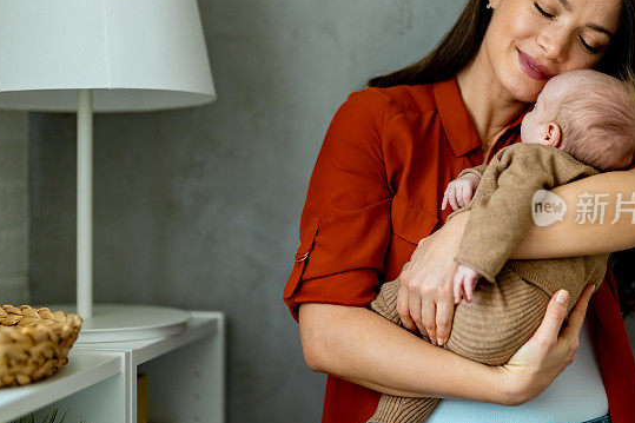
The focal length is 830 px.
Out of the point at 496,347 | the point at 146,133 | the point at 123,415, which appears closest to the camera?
the point at 496,347

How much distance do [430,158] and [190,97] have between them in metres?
0.57

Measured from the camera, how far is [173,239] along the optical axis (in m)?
2.00

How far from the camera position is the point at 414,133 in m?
1.43

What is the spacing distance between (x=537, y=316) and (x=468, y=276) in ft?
0.45

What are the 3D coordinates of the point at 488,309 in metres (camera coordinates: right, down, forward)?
(0.25, 0.14, 1.21)

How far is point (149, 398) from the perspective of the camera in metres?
1.96

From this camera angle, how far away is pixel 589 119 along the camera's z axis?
1290 millimetres

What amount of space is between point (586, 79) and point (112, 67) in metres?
0.81

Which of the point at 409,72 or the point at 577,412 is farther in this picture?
the point at 409,72

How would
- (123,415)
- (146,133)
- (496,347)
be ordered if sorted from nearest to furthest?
(496,347) → (123,415) → (146,133)

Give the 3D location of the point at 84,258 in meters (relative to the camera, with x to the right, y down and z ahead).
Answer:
(-0.47, 0.09, 1.66)

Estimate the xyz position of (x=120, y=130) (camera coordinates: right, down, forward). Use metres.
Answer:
(-0.48, -0.20, 2.03)

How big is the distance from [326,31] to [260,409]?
91cm

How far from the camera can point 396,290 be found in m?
1.33

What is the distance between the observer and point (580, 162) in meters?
1.32

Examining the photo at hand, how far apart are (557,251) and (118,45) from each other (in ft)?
2.75

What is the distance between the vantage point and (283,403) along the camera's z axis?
6.48 feet

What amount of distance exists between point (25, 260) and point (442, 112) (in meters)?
1.10

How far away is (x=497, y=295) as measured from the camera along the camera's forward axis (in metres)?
1.22

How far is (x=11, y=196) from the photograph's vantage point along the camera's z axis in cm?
194

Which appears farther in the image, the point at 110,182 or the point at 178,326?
the point at 110,182
